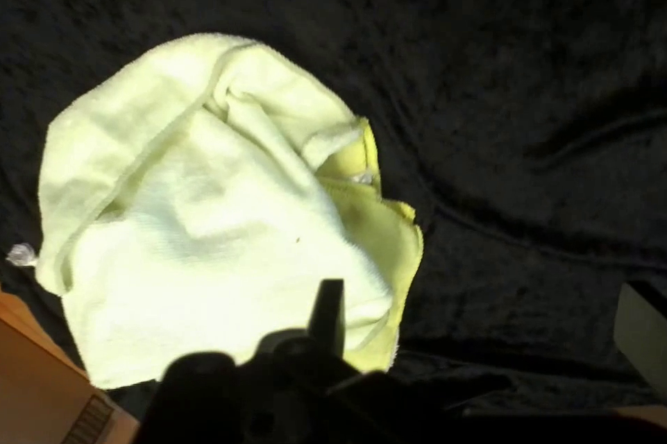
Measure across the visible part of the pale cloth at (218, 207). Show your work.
Actual size ~ 22.0 cm
Edges: (41, 220), (381, 196)
Size in the image = sqrt((381 - 41)**2 + (220 - 196)**2) = 341 px
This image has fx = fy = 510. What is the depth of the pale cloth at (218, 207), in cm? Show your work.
Depth = focal length * actual size / size in the image = 510 * 22.0 / 341 = 32.9 cm
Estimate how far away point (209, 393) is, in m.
0.099
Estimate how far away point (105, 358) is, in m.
0.340
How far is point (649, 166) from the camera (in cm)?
34.9
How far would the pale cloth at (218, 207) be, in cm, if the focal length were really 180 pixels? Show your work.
Depth = focal length * actual size / size in the image = 180 * 22.0 / 341 = 11.6 cm
